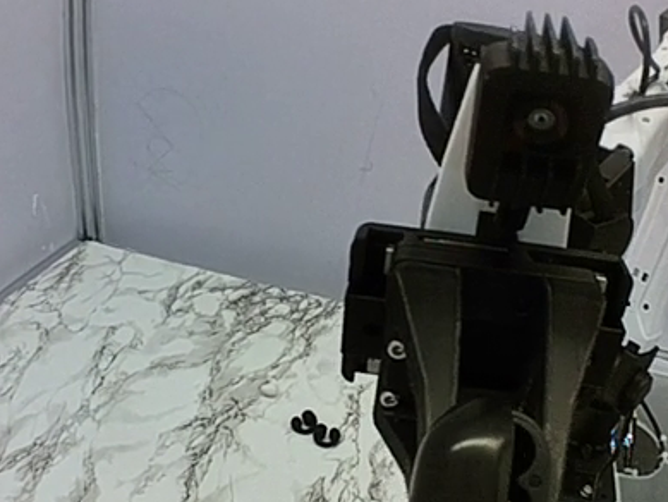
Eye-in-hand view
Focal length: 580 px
Operator: What's the z-distance of the point at (134, 427) from the camera, in millimeters?
Robot: About 543 mm
Operator: What's the z-distance of the point at (263, 463) from the camera, in millimeters?
Robot: About 525 mm
Operator: What's the z-distance of the point at (126, 363) from the camera, in millimeters?
Robot: About 627 mm
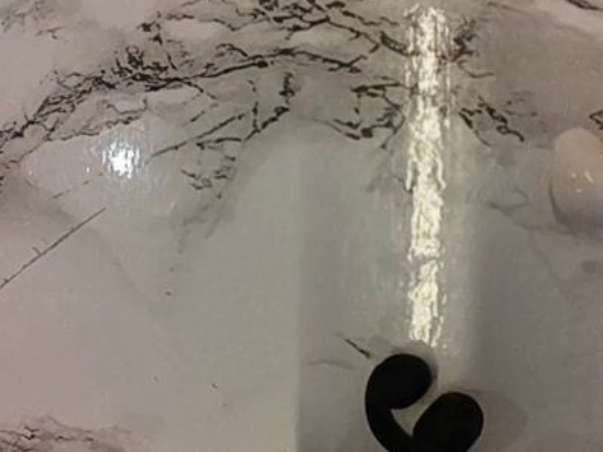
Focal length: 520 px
Operator: What's the z-distance of the point at (67, 423) from the camera, in millimeters?
Robot: About 147 mm
Operator: What's the z-distance of the point at (268, 99) from the camera, in millimeters?
Robot: About 122 mm
Operator: What's the z-distance of the point at (448, 223) from the camera, in millimeters?
Robot: About 108 mm
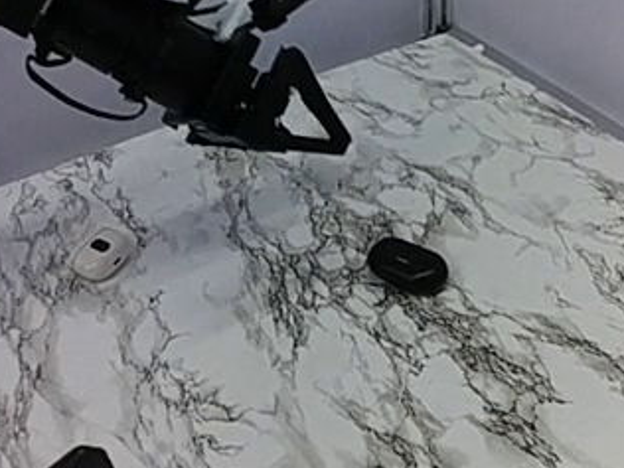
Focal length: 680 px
Operator: What's the z-distance of the point at (249, 289) from the camera, in millimeters?
Robot: About 556 mm
Operator: What's the z-distance of the point at (557, 265) from the camera, in millimeters?
Robot: About 538 mm
Operator: What's the z-distance of the point at (322, 70) from the camera, in millimeters?
Robot: About 897 mm
